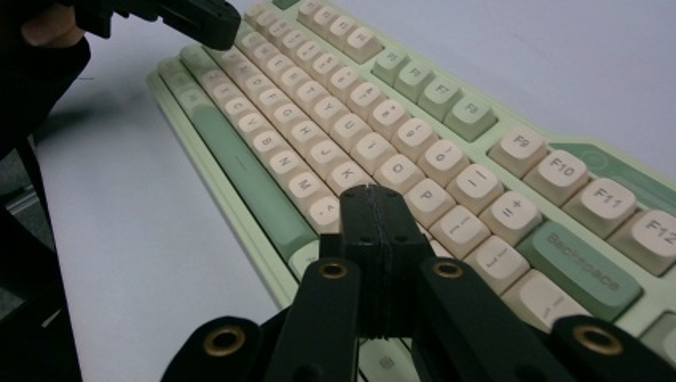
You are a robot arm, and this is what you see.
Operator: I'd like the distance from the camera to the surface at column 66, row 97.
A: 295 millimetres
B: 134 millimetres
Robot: A
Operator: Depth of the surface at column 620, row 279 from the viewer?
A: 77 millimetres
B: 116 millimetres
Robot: B
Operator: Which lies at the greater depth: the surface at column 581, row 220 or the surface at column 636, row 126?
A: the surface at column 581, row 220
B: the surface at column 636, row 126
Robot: B
